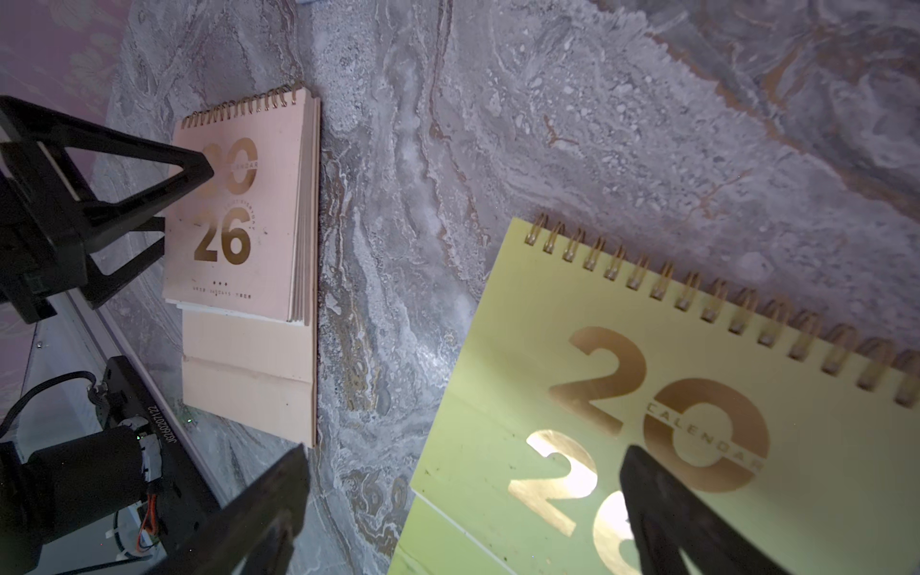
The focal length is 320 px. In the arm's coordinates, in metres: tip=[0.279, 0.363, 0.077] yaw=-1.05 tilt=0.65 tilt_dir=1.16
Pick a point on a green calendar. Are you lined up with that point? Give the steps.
Green calendar: at (523, 358)
Spot straight below the gripper: (509, 411)
Gap right in the picture ≈ 0.007 m
Gap up in the picture ≈ 0.022 m
Picture right, in the arm's axes = (cos(yaw), sin(yaw)) = (cos(-1.05), sin(-1.05)) = (0.498, -0.867)
Picture up, in the arm's axes = (-sin(yaw), cos(yaw)) = (0.867, 0.498)
Move = gap right * picture right + gap up * picture up = 0.007 * (0.498, -0.867) + 0.022 * (0.867, 0.498) = (0.023, 0.005) m
New position = tip + move = (0.279, 0.363) + (0.023, 0.005) = (0.302, 0.368) m
Length of the move = sqrt(0.023^2 + 0.005^2) = 0.024 m
Lined up (within 0.02 m)? 0.024 >= 0.02, so no
